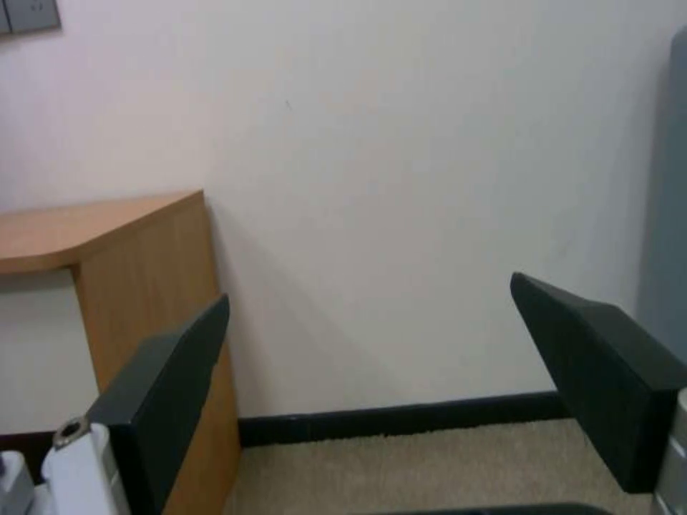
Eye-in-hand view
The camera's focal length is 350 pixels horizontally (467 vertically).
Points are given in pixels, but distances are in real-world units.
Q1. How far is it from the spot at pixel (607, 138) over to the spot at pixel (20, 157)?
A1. 113.3 centimeters or so.

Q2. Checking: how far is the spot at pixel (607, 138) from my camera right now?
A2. 64.9 centimeters or so.

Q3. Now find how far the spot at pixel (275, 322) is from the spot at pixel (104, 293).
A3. 38.2 centimeters or so.

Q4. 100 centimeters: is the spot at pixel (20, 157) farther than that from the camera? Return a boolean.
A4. false

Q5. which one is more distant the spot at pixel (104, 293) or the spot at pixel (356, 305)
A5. The spot at pixel (356, 305) is further away.

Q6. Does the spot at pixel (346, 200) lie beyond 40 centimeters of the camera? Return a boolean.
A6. true

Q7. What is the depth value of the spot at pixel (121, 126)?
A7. 66.6 centimeters from the camera.

